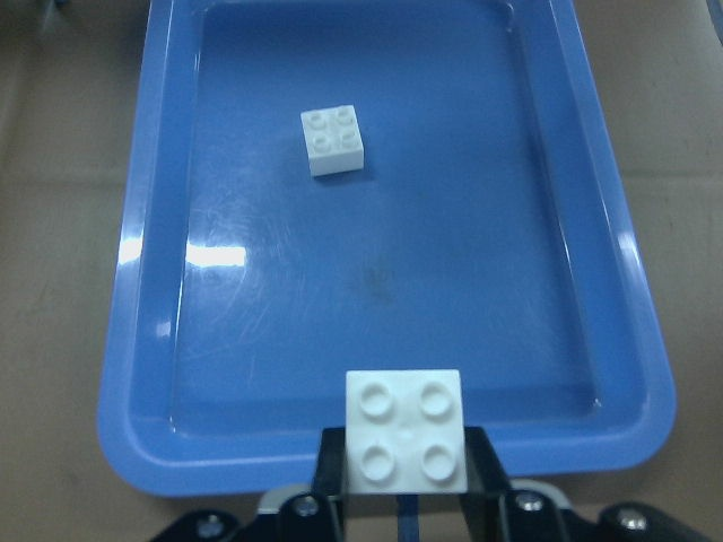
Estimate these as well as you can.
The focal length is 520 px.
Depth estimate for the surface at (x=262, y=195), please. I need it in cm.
approximately 31.2cm
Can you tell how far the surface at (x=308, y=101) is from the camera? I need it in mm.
approximately 339mm
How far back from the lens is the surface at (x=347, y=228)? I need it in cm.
approximately 30.4cm
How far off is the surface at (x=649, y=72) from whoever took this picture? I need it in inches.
approximately 14.1in
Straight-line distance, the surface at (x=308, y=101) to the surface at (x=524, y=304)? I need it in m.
approximately 0.186m
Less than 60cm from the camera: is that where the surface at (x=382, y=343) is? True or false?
true
